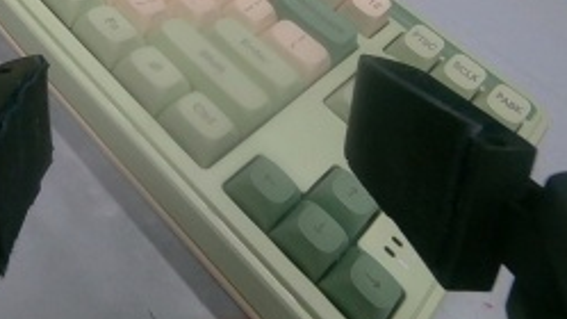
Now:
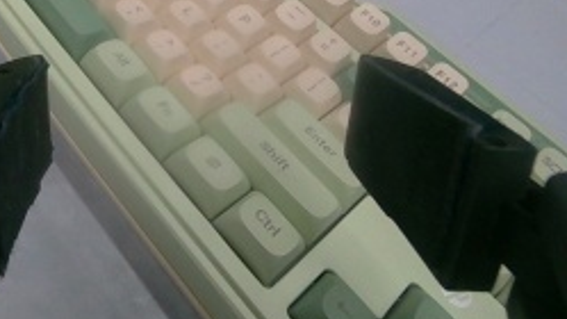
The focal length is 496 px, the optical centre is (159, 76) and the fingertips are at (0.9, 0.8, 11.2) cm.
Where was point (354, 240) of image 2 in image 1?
[283, 132]
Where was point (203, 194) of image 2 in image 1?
[147, 94]
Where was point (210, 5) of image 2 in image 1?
out of view
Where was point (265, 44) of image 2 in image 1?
out of view
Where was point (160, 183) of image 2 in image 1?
[117, 96]
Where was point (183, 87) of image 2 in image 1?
[129, 7]
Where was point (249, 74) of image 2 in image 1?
out of view
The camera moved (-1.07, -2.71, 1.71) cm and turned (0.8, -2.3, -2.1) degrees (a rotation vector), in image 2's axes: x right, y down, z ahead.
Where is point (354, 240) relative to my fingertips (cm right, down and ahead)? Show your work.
Match in image 1: (283, 132)
Lens distortion: small
Without the rotation = (283, 132) rotated by (-0.8, 2.3, 2.1) degrees = (302, 145)
Shift in y = 145 − 240 = -95 px
Pixels from centre = 145 − 76 = 69 px
Depth = (focal length × move down − pixels from centre × move ahead) ÷ shift = (496 × (-2.71) − 69 × 1.71) ÷ (-95) = (-1344.16 − 117.99) ÷ (-95) = -1462.15 ÷ (-95) = 15.4 cm
Right of the camera = (x − centre x) × depth ÷ focal length = (354 − 159) × 15.4 ÷ 496 = 6.1 cm
Down from the camera = (y − centre y) × depth ÷ focal length = (240 − 76) × 15.4 ÷ 496 = 5.1 cm
From the fingertips = (right, down, depth) − fingertips = (6.1, 5.1, 15.4) − (0.9, 0.8, 11.2) = (5.2, 4.3, 4.2) cm
Between the fingers? no
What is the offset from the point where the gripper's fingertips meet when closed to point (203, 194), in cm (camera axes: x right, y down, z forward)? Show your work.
Match in image 1: (147, 94)
Lens distortion: small
Without the rotation = (147, 94) rotated by (-0.8, 2.3, 2.1) degrees = (166, 101)
Shift in y = 101 − 194 = -93 px
Pixels from centre = 101 − 76 = 25 px
Depth = (focal length × move down − pixels from centre × move ahead) ÷ shift = (496 × (-2.71) − 25 × 1.71) ÷ (-93) = (-1344.16 − 42.75) ÷ (-93) = -1386.91 ÷ (-93) = 14.9 cm
Right of the camera = (x − centre x) × depth ÷ focal length = (203 − 159) × 14.9 ÷ 496 = 1.3 cm
Down from the camera = (y − centre y) × depth ÷ focal length = (194 − 76) × 14.9 ÷ 496 = 3.5 cm
From the fingertips = (right, down, depth) − fingertips = (1.3, 3.5, 14.9) − (0.9, 0.8, 11.2) = (0.4, 2.7, 3.7) cm
Between the fingers? no
